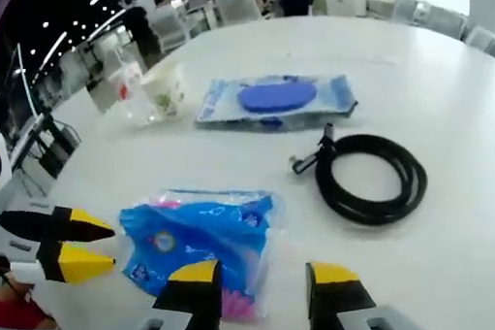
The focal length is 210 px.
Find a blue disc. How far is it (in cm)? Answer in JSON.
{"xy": [269, 97], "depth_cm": 26.4}
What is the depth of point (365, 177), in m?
0.173
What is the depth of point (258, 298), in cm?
12.7
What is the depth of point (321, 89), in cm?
26.1
